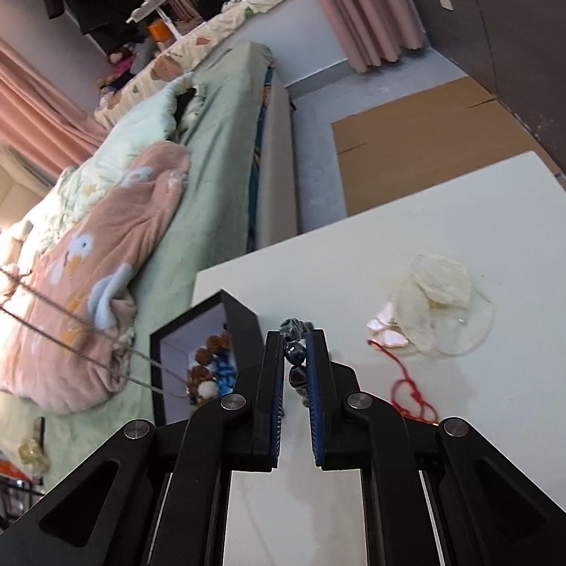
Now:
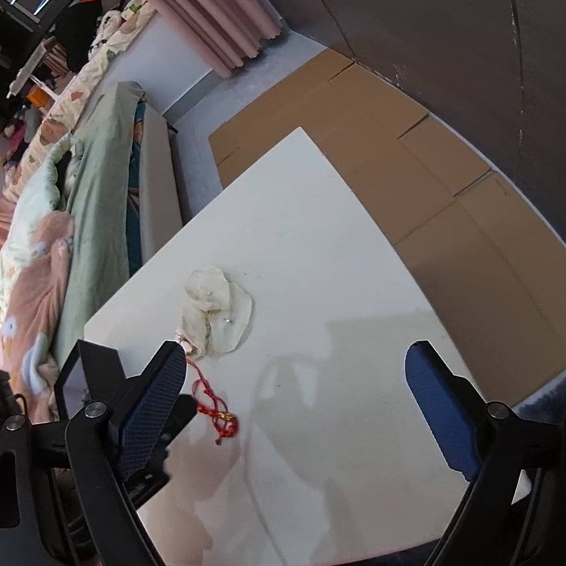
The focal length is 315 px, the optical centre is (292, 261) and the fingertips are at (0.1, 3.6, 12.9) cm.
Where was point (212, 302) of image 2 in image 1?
[446, 294]
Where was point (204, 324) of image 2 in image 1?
[428, 317]
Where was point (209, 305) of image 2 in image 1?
[443, 297]
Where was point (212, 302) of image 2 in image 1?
[446, 294]
